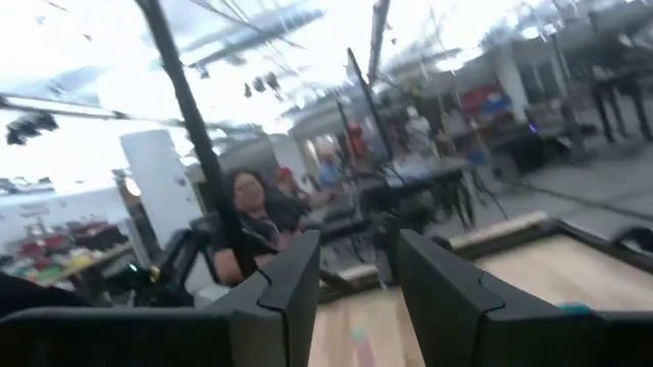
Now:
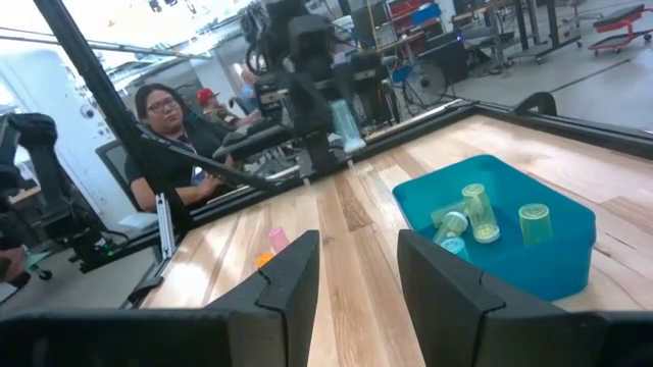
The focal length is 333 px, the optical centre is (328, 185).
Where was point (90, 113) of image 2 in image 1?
[182, 182]
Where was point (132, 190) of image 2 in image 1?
[213, 260]
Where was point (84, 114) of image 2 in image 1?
[176, 182]
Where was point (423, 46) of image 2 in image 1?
[494, 134]
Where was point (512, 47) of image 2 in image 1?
[594, 138]
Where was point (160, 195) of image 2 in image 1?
hidden
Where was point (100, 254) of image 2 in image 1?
hidden
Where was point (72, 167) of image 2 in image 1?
[160, 227]
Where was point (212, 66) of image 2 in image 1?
[288, 144]
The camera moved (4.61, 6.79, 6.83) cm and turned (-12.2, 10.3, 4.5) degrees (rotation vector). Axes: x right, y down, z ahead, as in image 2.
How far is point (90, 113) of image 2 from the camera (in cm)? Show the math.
Same point in image 1: (182, 182)
Lens distortion: small
Corrected for the turn = (182, 182) rotated by (12.2, -10.3, -4.5) degrees = (96, 121)
Parallax in y = 121 - 113 = 8 px, too small to triangulate
Estimated depth ≈ 354.4 cm
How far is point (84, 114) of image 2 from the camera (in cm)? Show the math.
Same point in image 1: (176, 182)
Lens distortion: small
Corrected for the turn = (176, 182) rotated by (12.2, -10.3, -4.5) degrees = (89, 122)
Parallax in y = 122 - 114 = 8 px, too small to triangulate
Estimated depth ≈ 351.3 cm
